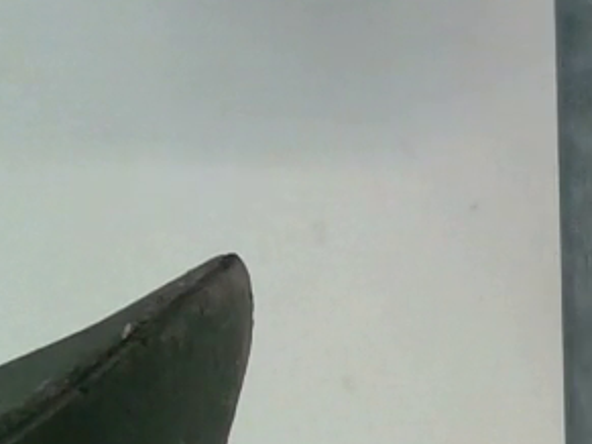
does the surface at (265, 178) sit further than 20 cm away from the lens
Yep

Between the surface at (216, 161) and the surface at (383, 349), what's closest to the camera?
The surface at (216, 161)

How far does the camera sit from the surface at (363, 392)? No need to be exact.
41 cm

